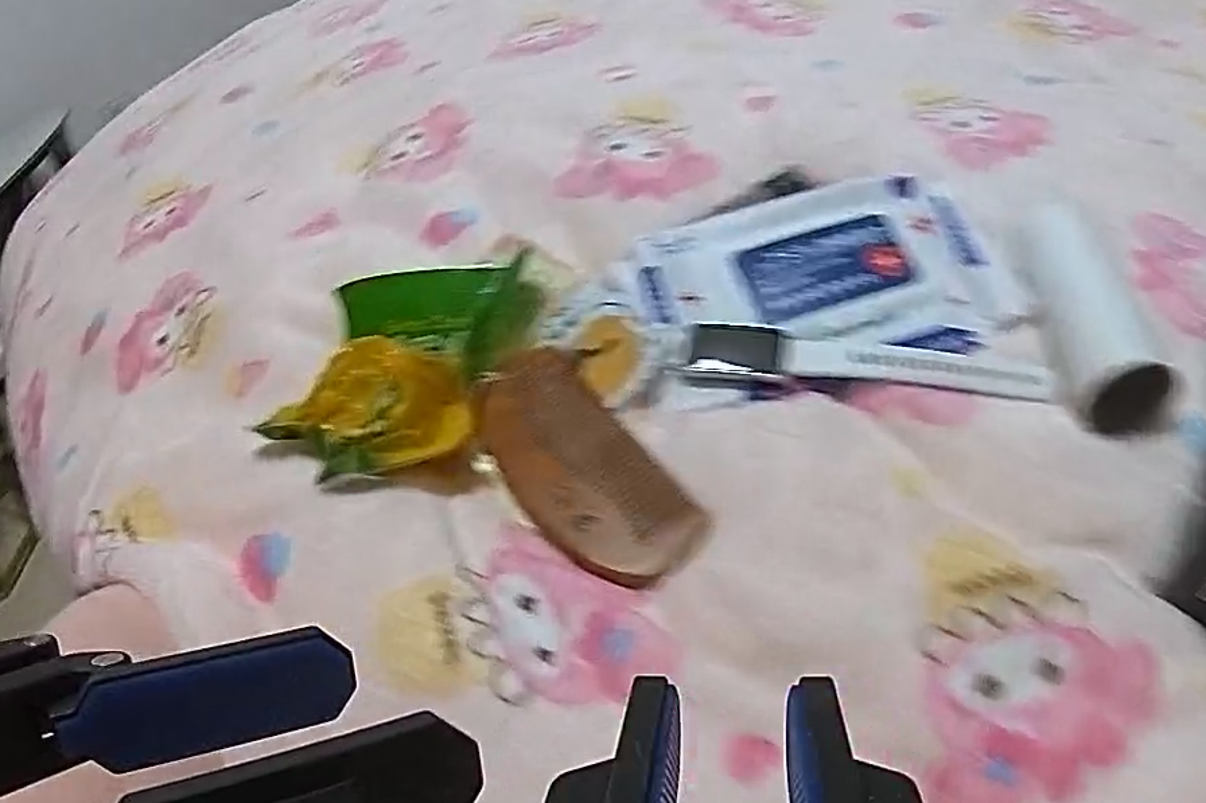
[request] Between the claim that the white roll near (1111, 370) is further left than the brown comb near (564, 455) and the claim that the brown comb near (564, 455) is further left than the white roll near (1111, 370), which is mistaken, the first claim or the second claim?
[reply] The first claim
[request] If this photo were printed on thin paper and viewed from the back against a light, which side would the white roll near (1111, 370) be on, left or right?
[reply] Left
